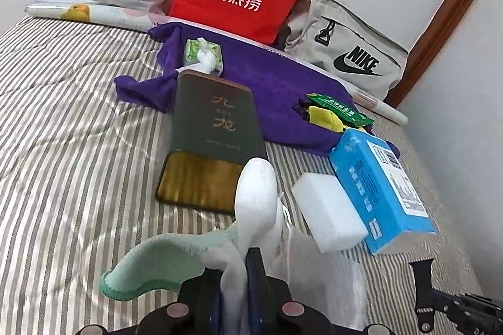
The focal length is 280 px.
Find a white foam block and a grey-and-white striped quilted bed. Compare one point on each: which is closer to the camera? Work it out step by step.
White foam block: pixel (327, 213), depth ≈ 24.8 cm
Grey-and-white striped quilted bed: pixel (11, 165), depth ≈ 18.0 cm
Depths: 18.0 < 24.8
Closer: grey-and-white striped quilted bed
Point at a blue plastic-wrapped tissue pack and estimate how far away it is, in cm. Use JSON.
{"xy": [381, 188], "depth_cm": 27.4}
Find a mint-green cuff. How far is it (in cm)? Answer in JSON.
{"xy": [237, 233], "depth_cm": 13.1}
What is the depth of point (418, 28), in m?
0.61
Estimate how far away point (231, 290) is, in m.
0.10
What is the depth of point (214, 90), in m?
0.24
